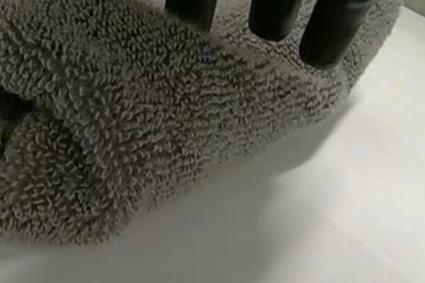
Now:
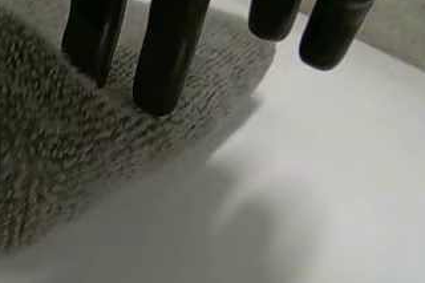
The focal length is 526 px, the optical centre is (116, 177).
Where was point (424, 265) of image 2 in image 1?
out of view
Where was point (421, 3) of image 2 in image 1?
out of view
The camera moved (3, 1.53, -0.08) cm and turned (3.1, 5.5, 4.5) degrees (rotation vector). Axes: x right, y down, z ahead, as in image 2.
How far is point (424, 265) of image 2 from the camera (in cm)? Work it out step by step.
Match in image 1: out of view, so can't triangulate
Depth by eye ≈ 29.0 cm
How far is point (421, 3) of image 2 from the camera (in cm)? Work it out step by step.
Match in image 1: out of view, so can't triangulate
Depth by eye ≈ 59.1 cm
